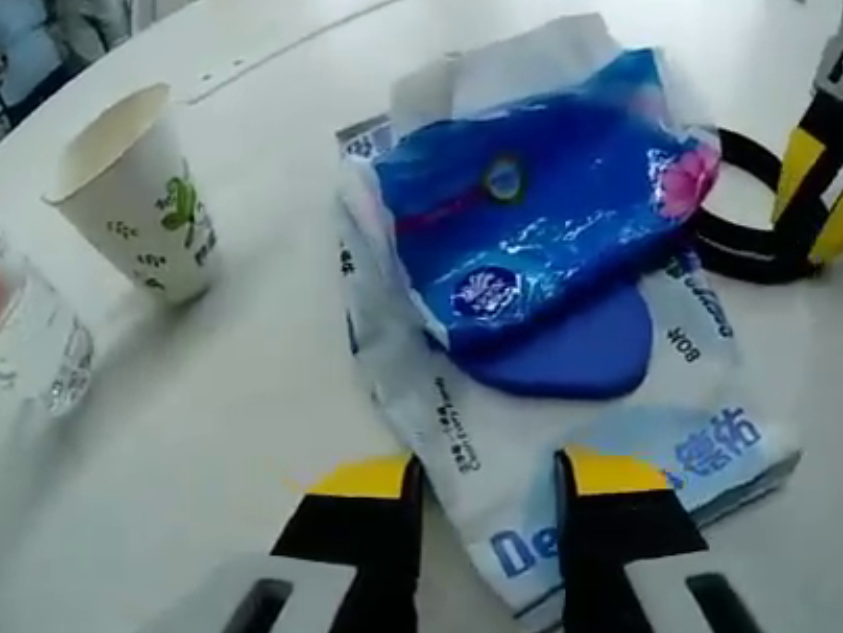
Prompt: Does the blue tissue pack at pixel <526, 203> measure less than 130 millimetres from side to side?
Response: yes

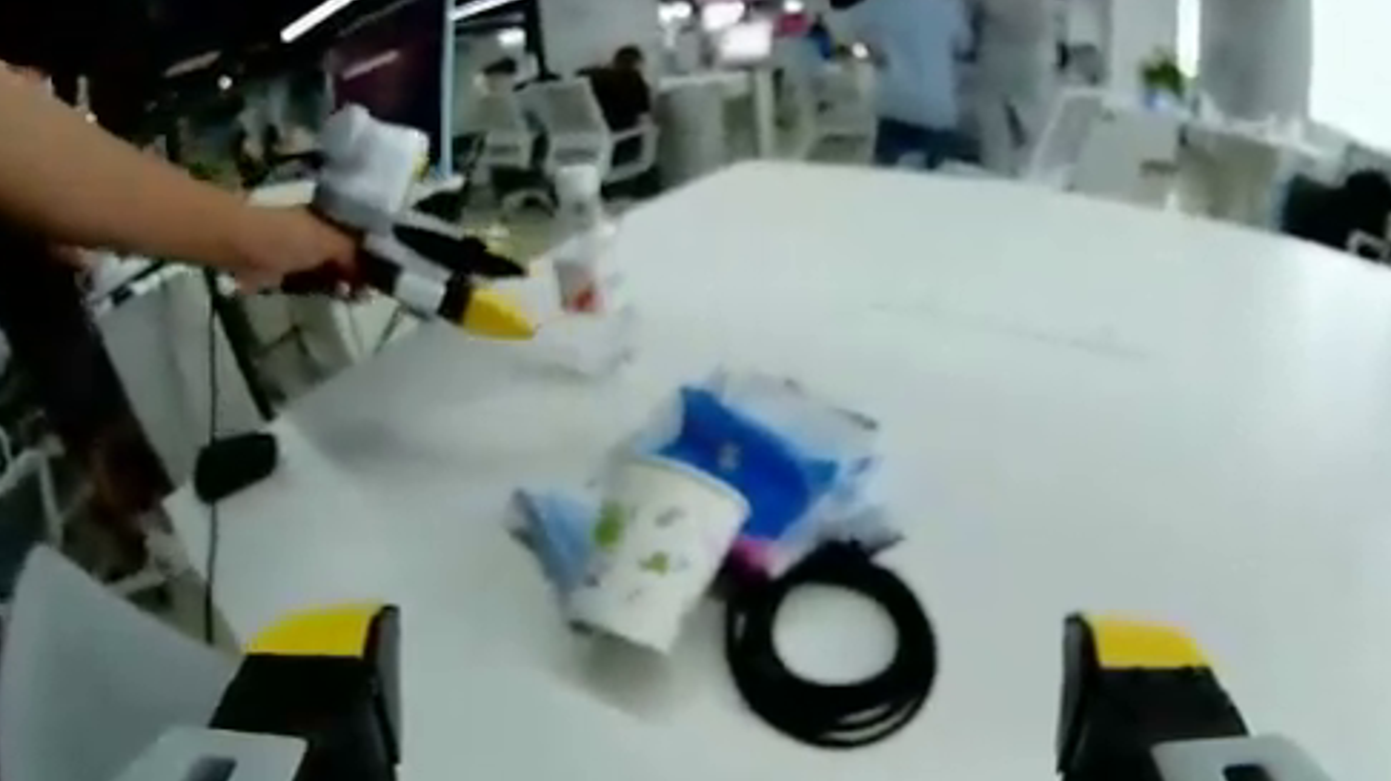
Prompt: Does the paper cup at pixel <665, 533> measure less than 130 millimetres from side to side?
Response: yes

